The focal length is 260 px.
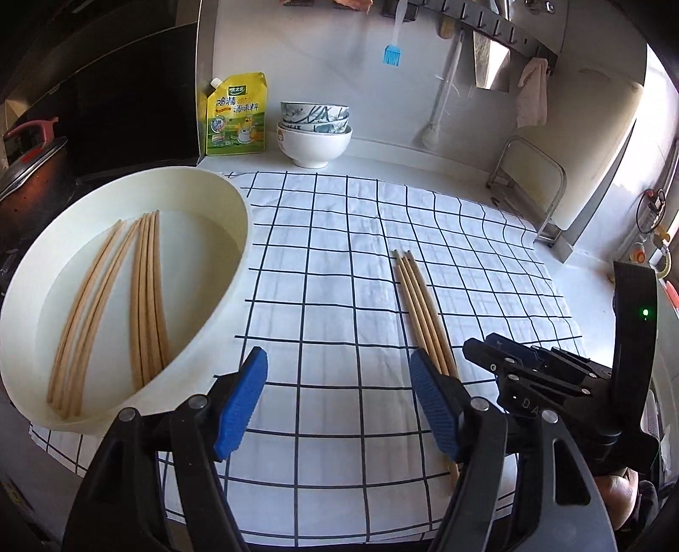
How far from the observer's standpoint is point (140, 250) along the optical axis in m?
0.21

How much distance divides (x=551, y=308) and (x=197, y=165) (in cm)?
65.3

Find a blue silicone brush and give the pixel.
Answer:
[393,55]

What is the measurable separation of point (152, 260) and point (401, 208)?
1.099 ft

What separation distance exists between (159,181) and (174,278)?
135 millimetres

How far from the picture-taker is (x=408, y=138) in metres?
0.48

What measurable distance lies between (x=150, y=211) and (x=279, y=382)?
262 millimetres

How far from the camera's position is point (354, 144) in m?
0.49

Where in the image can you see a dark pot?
[30, 178]

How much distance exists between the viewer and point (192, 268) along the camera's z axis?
214 millimetres

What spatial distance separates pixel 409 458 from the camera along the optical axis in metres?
0.16

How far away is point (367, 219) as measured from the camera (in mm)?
343

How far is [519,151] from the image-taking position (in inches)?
16.50

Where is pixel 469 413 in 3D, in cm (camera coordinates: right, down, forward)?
(4.2, 4.2, 6.9)

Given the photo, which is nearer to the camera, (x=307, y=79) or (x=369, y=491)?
(x=369, y=491)

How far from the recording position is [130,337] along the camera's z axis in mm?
156

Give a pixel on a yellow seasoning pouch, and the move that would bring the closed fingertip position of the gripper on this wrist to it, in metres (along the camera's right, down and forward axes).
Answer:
[236,115], offset (-0.203, -0.371, 0.275)

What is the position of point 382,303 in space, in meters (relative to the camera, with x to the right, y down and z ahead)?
(0.043, 0.018, 0.249)

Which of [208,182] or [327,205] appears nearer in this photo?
[208,182]

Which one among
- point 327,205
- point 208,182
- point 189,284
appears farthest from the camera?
point 327,205
